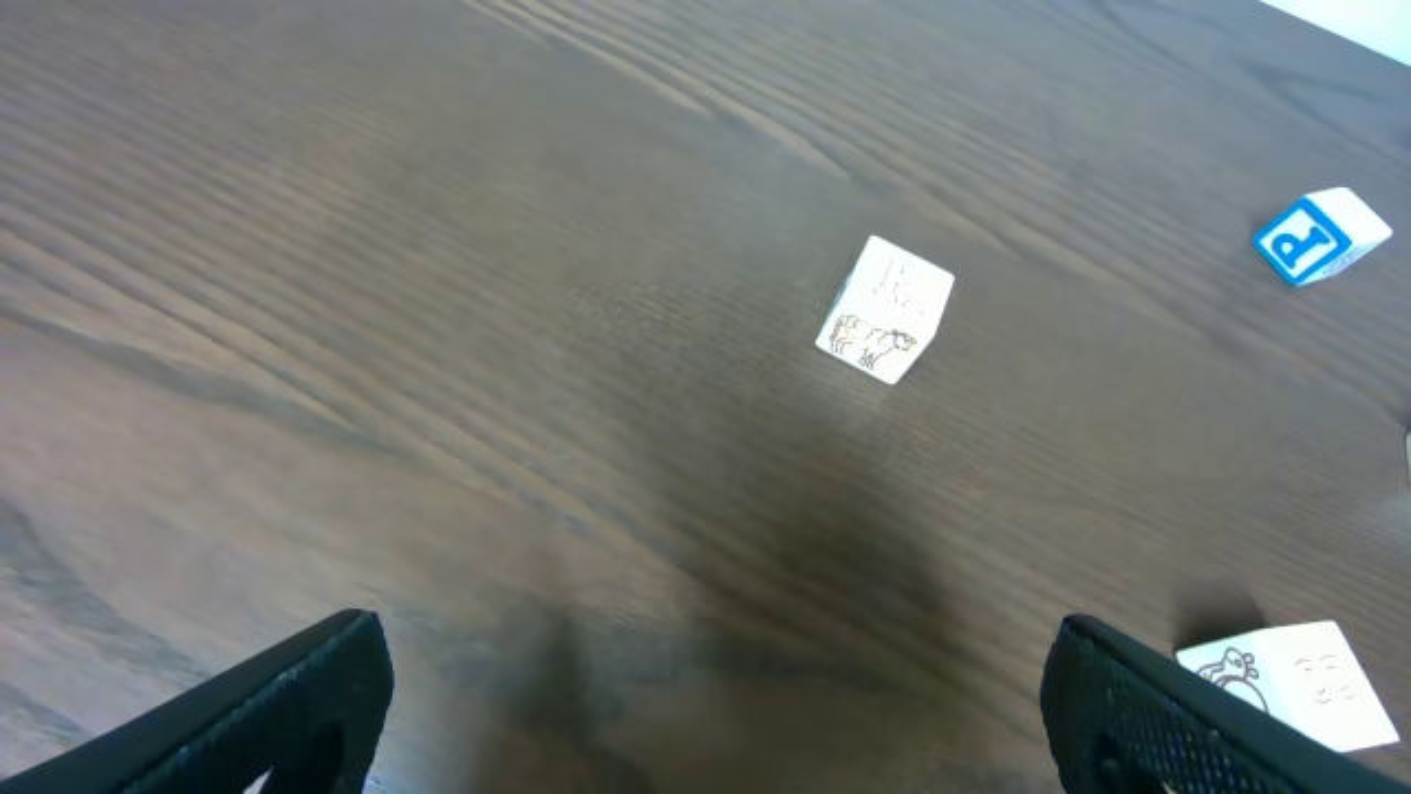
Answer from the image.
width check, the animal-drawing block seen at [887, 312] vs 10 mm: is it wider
Yes.

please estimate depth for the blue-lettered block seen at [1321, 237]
The camera is 302 mm from the blue-lettered block seen at [1321, 237].

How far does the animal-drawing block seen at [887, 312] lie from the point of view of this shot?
Somewhere near 217 mm.

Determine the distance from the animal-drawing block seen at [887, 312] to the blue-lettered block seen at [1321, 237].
Somewhere around 228 mm.

